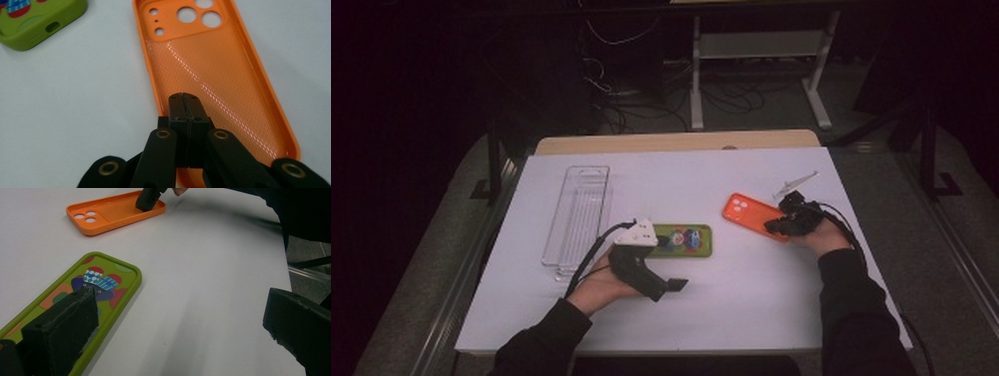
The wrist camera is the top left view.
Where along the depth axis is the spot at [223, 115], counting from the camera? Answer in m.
About 0.097 meters from the camera.
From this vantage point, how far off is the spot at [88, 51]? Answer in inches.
It's roughly 5.3 inches from the lens.
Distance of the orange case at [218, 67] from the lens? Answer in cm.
About 12.3 centimeters from the camera.
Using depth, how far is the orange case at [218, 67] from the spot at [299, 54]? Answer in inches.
It comes to 2.3 inches.
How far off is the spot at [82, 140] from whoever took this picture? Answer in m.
Roughly 0.113 meters.
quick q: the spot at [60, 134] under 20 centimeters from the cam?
Yep.
